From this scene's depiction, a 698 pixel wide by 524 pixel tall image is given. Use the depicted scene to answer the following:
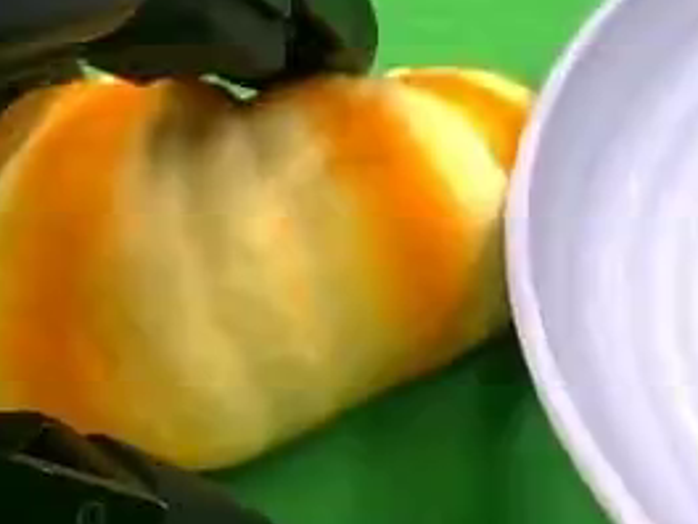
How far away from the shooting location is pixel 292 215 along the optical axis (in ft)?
0.469

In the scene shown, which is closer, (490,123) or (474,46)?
(490,123)

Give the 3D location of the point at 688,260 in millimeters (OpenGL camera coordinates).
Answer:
(48, 0, -159)

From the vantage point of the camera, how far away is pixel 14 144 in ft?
0.502

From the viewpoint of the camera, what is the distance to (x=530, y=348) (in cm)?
12.8

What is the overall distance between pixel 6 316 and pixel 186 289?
1.15 inches

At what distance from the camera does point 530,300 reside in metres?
0.133

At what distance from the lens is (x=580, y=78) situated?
0.165m

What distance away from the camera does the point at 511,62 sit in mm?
226

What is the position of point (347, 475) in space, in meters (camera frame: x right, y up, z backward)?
(0.000, -0.032, -0.156)

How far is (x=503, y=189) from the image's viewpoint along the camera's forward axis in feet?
0.505

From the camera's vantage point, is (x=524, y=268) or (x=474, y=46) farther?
(x=474, y=46)

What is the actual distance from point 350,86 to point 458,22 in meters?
0.101

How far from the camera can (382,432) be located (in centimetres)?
16.1

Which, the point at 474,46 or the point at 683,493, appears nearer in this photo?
the point at 683,493

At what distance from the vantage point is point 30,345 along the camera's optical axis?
14.8 cm

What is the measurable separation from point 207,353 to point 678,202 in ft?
0.245

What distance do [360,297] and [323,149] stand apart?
0.021 metres

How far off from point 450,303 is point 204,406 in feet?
0.122

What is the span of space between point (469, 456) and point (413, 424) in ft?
0.035

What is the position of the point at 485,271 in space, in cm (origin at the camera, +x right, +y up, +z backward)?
(1.8, -0.1, -15.1)
